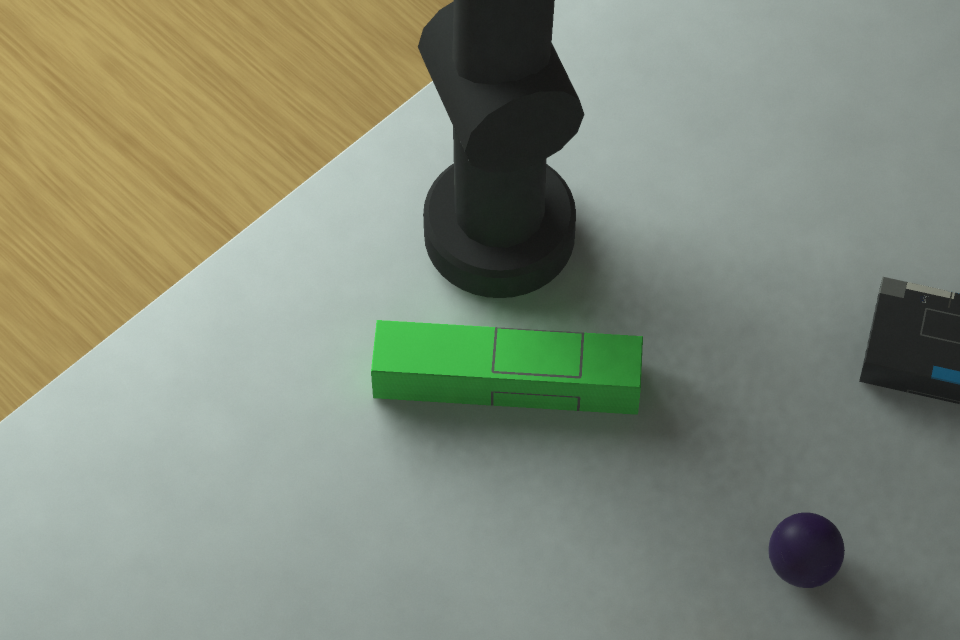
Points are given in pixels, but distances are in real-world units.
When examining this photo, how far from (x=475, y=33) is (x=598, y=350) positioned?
0.268m

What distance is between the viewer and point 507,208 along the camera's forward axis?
1.754m

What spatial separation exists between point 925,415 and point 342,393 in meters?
0.407

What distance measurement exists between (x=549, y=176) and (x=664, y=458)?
228 mm

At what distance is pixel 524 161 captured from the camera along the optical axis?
1.687 m

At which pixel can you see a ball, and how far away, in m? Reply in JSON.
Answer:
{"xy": [806, 550], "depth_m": 1.661}

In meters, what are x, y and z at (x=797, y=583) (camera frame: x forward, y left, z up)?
(1.674, -0.210, -0.174)

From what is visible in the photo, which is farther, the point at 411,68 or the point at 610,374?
the point at 411,68

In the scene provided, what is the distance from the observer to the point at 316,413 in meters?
1.769

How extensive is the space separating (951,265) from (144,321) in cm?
58.2

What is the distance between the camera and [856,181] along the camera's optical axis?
6.128 feet

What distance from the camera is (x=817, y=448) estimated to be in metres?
1.753

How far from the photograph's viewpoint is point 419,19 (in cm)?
271.8

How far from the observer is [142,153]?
2.629 meters

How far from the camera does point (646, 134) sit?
1890 mm

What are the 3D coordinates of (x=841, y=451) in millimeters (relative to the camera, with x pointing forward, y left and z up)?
(1752, -250, -91)

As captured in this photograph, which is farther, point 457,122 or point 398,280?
point 398,280

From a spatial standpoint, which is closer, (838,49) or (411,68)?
(838,49)
